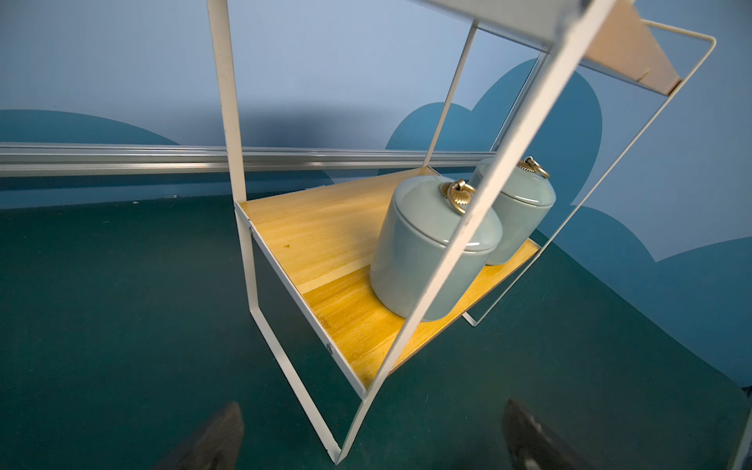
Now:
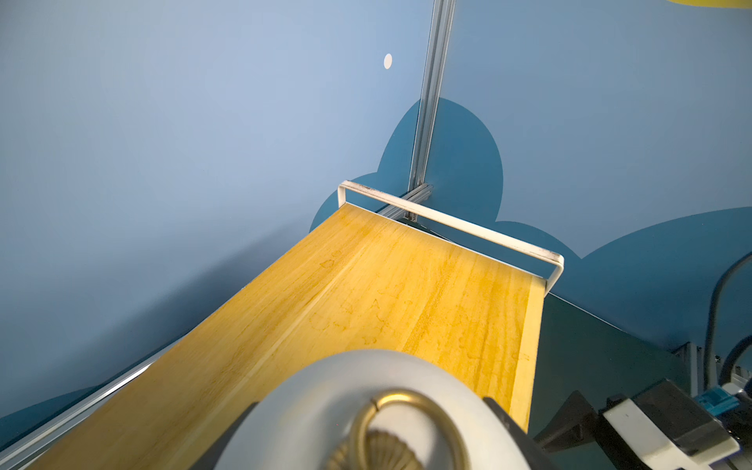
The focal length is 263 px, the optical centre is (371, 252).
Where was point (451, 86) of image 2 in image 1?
hidden
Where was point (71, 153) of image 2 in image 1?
out of view
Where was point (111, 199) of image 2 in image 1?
out of view
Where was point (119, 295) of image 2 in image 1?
[240, 68]
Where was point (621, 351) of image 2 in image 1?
[671, 356]
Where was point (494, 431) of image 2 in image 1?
moved
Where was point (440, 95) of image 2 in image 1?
hidden
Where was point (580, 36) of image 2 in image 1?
out of view
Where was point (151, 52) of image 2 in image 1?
out of view
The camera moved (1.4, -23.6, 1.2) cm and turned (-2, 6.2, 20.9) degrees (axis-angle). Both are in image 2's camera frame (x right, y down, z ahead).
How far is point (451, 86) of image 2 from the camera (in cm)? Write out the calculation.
Match in image 1: hidden, so can't triangulate
Estimated depth ≈ 65.3 cm
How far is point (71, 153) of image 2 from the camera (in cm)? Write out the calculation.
Match in image 1: out of view, so can't triangulate
Estimated depth ≈ 27.0 cm
